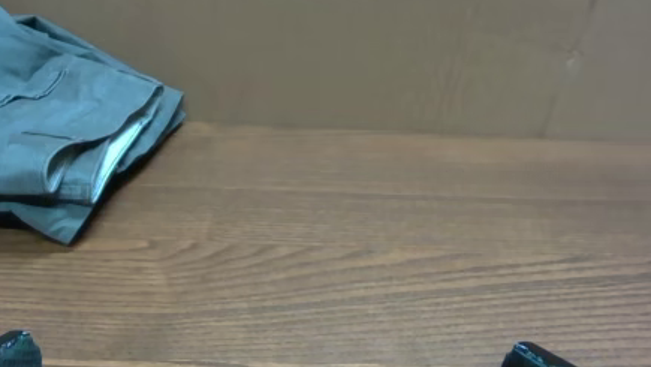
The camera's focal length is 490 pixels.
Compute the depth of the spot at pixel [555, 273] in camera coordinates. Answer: 411 millimetres
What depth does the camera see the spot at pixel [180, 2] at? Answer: 525 millimetres
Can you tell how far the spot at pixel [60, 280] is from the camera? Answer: 333 millimetres
